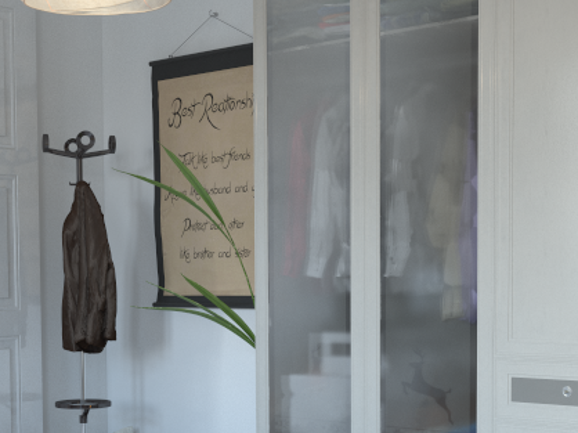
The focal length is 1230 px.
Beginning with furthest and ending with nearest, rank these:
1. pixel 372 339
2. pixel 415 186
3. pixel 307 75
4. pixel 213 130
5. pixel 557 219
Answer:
pixel 307 75 → pixel 415 186 → pixel 213 130 → pixel 372 339 → pixel 557 219

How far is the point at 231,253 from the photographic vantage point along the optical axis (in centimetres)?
541

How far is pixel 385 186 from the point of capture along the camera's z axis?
6.67 m

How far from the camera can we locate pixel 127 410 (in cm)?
584

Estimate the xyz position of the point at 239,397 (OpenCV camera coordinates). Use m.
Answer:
(-0.22, 0.80, 5.39)

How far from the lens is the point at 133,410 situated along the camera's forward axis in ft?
19.1

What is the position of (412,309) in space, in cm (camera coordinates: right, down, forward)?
(68, 51, 680)

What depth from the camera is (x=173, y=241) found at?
5.63 meters

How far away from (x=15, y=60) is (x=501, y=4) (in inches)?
99.4

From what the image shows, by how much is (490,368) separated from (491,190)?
54 centimetres

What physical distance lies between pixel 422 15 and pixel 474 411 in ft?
7.10

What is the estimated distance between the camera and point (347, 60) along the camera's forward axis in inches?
285

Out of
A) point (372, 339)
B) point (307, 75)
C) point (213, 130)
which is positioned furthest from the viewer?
point (307, 75)

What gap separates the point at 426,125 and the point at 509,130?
3052 mm

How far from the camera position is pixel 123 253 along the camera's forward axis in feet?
19.3

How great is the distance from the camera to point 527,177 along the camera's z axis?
12.2 ft

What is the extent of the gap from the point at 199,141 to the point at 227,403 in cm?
118

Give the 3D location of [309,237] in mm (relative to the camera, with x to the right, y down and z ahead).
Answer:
(107, 117, 6779)

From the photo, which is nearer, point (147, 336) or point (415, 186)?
point (147, 336)

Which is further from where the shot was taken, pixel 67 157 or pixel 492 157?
pixel 67 157

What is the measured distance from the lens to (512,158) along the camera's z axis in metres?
3.74

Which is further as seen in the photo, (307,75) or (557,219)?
(307,75)

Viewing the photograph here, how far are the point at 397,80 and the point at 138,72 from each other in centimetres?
194
